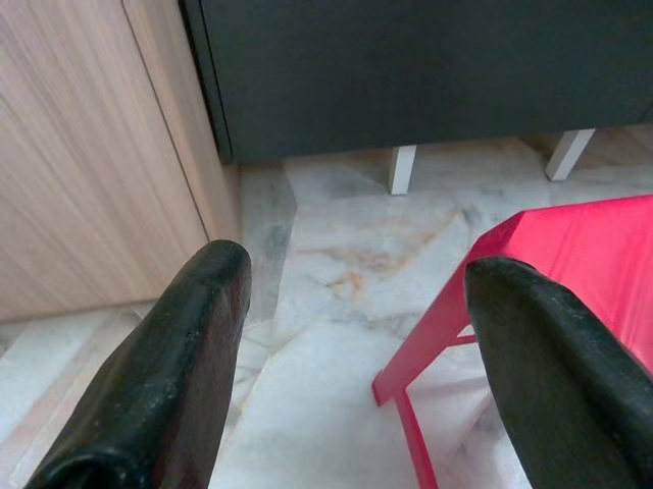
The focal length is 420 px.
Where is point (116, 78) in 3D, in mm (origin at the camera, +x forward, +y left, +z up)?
(384, 198, 153)

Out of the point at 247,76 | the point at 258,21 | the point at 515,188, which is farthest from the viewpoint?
the point at 515,188

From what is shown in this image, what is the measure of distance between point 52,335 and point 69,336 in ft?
0.101

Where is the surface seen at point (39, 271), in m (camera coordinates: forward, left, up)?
(0.575, 0.406, -0.041)

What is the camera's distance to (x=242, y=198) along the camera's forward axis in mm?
939

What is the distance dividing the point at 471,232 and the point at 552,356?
0.868 m

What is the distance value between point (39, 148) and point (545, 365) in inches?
19.94

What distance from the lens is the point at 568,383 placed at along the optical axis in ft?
0.206

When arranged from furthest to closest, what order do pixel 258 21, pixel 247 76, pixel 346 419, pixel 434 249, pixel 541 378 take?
pixel 434 249
pixel 346 419
pixel 247 76
pixel 258 21
pixel 541 378

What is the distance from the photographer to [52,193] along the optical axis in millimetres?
474

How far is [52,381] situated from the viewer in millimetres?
678

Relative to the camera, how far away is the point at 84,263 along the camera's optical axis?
0.577 m

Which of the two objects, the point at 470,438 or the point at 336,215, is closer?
the point at 470,438

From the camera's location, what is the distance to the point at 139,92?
1.305 feet

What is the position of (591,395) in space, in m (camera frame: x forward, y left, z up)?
(0.059, -0.038, -0.022)

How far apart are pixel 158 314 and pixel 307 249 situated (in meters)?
0.788

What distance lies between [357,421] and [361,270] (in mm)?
290

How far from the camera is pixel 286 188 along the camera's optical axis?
3.174 ft

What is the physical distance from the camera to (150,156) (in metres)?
0.457

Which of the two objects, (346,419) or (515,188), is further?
(515,188)

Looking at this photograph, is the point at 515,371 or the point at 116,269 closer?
the point at 515,371

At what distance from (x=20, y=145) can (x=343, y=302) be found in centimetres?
53.8

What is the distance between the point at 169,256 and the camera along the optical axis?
23.46 inches
